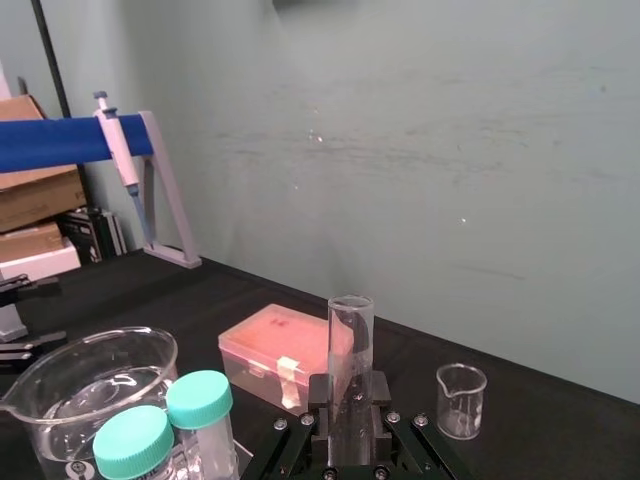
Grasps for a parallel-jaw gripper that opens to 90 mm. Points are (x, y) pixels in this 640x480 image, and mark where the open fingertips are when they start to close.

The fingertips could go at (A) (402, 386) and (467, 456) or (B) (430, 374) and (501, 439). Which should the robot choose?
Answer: B

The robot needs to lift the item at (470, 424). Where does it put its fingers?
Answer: [[422, 398], [496, 412]]

